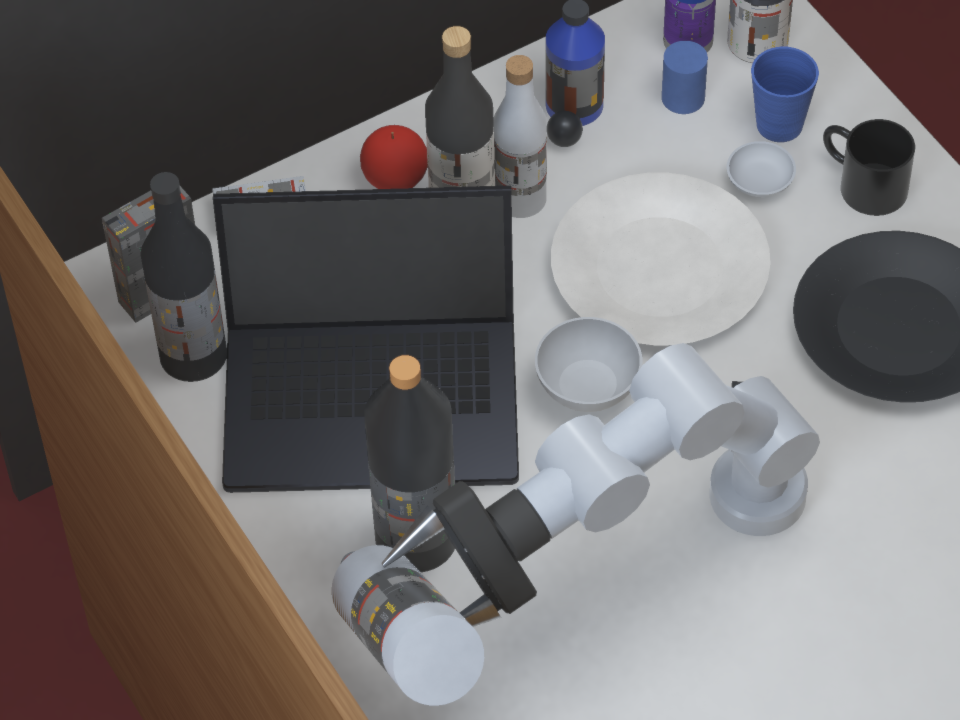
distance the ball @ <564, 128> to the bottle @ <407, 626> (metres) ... 0.89
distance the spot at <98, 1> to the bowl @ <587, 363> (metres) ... 0.75
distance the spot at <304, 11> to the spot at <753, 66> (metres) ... 0.62
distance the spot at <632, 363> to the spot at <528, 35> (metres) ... 0.88
